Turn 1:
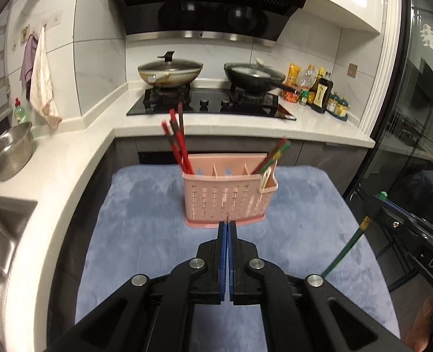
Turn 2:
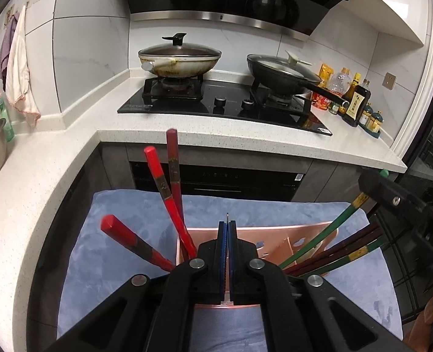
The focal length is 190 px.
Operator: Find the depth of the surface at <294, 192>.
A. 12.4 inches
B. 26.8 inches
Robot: B. 26.8 inches
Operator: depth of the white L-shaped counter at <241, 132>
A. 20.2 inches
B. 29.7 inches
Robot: A. 20.2 inches
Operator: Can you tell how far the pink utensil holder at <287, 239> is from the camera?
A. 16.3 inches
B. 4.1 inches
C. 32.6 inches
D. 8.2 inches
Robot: D. 8.2 inches
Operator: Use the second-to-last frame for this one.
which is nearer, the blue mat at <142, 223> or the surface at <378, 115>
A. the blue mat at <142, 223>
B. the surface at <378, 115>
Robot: A. the blue mat at <142, 223>
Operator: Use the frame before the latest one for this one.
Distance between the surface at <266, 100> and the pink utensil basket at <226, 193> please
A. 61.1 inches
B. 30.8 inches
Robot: B. 30.8 inches
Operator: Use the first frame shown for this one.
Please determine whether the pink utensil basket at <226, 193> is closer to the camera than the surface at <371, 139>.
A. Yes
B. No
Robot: A. Yes
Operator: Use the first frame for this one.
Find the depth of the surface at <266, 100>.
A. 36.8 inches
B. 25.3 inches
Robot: A. 36.8 inches
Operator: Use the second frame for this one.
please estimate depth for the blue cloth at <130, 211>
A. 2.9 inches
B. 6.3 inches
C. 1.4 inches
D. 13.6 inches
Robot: D. 13.6 inches
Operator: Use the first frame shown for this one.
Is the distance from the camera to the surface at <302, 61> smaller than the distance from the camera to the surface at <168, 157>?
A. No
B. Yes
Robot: A. No
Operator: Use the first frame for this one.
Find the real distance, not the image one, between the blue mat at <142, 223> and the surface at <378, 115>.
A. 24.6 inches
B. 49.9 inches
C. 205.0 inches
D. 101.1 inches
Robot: B. 49.9 inches
